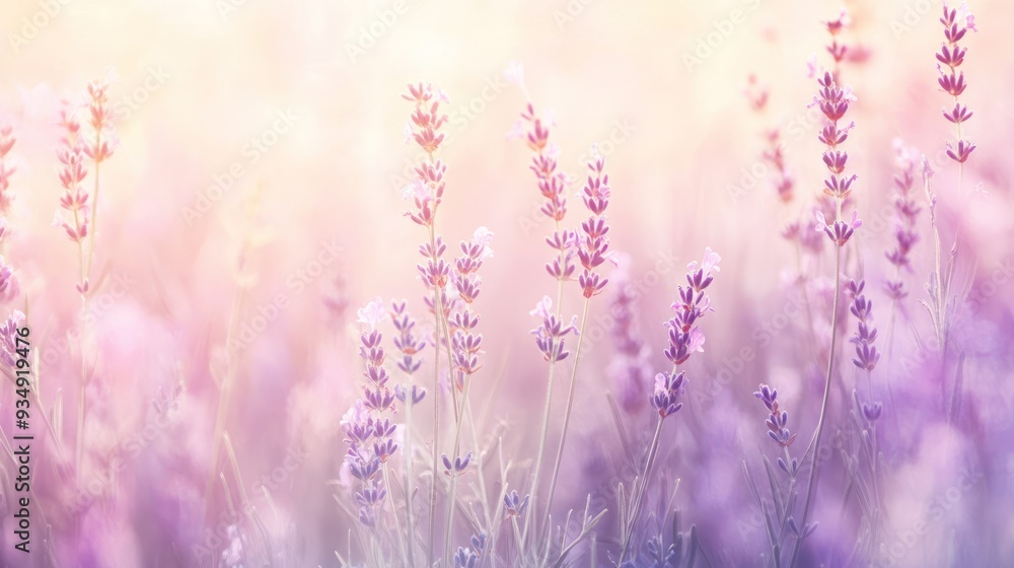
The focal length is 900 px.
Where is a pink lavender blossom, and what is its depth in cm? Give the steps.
Position in the image: (371, 419)
Opposite edges: (367, 524), (373, 301)
Apparent size = √((373 − 367)² + (524 − 301)²) = 223 px
Physical size ≈ 12.1 cm
Depth = focal length × physical size / apparent size = 900 × 12.1 / 223 = 48.8 cm
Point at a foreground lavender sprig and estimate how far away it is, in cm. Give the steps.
Position in the image: (588, 282)
Opposite edges: (546, 516), (597, 151)
Apparent size = √((597 − 546)² + (516 − 151)²) = 369 px
Physical size ≈ 19.8 cm
Depth = focal length × physical size / apparent size = 900 × 19.8 / 369 = 48.3 cm
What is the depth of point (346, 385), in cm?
62.1
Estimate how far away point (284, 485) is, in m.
0.61
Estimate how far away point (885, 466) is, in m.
0.56
